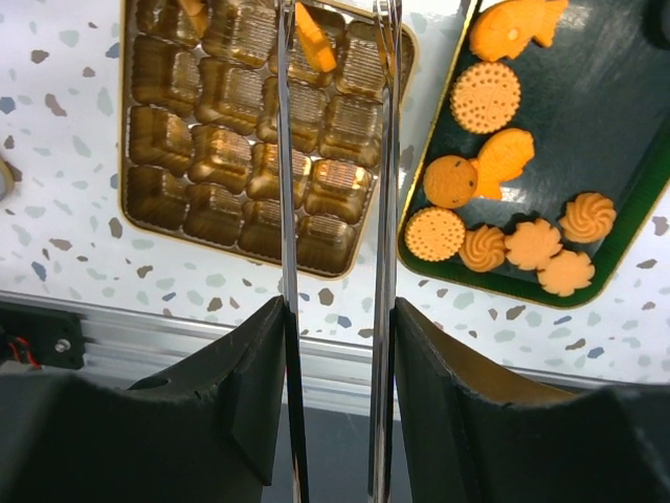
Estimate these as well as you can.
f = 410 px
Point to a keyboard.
This image doesn't seem to have a keyboard in it.
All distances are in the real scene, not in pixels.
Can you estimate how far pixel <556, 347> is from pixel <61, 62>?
The distance of pixel <61, 62> from pixel <556, 347> is about 494 millimetres.
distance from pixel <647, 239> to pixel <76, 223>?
The estimated distance from pixel <76, 223> to pixel <647, 239> is 502 millimetres.
